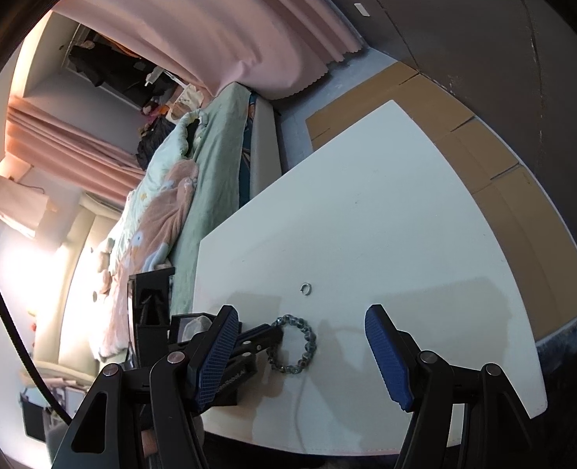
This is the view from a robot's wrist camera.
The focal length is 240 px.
Query: Let me know the depth of the point at column 371, row 385.
Options: 0.31 metres | 0.15 metres | 0.07 metres
Result: 0.15 metres
Query: Kindly provide the distance between the point at column 370, row 103 and the point at column 104, row 166.
Options: 2.15 metres | 0.94 metres | 1.42 metres
Result: 2.15 metres
Query: Estimate depth: the point at column 215, row 211.
Options: 0.85 metres | 0.58 metres | 0.27 metres | 0.40 metres
Result: 0.58 metres
Query: The point at column 214, row 54 is how far from the camera?
Options: 1.14 metres | 1.61 metres
Result: 1.14 metres
Query: Which object, the point at column 104, row 166 or the point at column 500, row 173, has more distance to the camera?
Options: the point at column 500, row 173 | the point at column 104, row 166
Result: the point at column 104, row 166
Query: Can you tell if the point at column 258, row 90 is more than 2.3 metres away from the camera?
Options: Yes | No
Result: No
Query: I want to know how far the point at column 370, row 103 is from the camera.
Options: 0.97 metres | 0.47 metres
Result: 0.97 metres
